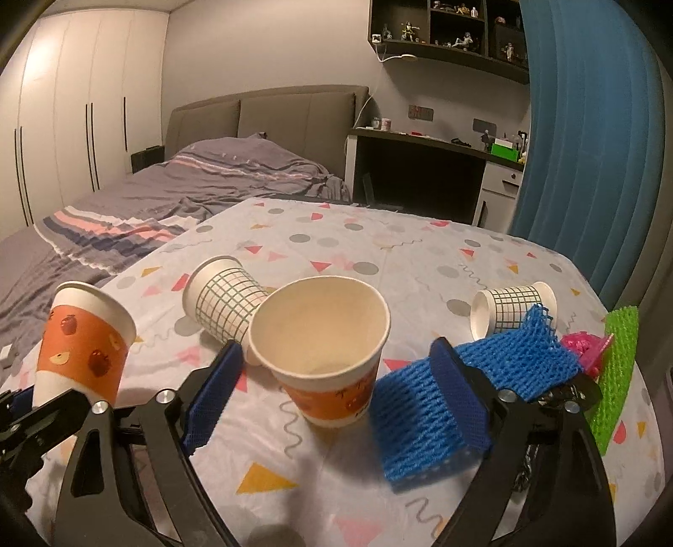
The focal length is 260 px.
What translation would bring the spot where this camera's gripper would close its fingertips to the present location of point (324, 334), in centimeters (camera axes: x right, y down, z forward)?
(-0.8, 0.1, 3.2)

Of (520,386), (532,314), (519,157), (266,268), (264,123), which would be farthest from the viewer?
(264,123)

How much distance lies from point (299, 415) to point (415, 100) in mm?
1890

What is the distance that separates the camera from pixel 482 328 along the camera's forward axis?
0.714 ft

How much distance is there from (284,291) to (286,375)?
58 mm

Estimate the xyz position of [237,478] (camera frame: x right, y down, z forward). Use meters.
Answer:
(-0.059, 0.125, 0.114)

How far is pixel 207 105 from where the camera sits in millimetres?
1689

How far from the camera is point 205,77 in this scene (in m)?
1.631

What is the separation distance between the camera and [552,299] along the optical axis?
18.3cm

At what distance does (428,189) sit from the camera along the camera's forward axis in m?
1.372

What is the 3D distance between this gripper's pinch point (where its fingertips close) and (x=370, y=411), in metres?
0.068

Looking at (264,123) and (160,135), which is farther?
(160,135)

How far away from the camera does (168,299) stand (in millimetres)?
251

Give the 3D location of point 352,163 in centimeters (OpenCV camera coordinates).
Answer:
(8.9, -58.0, 126.8)

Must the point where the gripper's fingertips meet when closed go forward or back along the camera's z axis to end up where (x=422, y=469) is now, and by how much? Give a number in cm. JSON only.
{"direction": "back", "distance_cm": 1.9}

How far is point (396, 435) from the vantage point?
0.133 m

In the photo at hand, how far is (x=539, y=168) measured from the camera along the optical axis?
807 millimetres

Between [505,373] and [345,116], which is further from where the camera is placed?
[345,116]

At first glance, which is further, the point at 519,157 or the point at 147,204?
the point at 519,157

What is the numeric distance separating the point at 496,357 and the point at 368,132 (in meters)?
1.271

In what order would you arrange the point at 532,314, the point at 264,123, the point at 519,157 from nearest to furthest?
the point at 532,314 → the point at 519,157 → the point at 264,123

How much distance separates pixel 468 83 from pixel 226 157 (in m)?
1.683

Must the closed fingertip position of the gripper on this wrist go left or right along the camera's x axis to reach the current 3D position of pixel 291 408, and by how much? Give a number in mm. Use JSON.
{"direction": "left", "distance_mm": 32}

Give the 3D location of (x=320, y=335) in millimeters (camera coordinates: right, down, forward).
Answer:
(-9, 38, 162)

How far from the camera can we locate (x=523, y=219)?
0.964 meters

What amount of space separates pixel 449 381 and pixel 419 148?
1456 mm

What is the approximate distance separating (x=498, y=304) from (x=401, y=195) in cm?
141.9
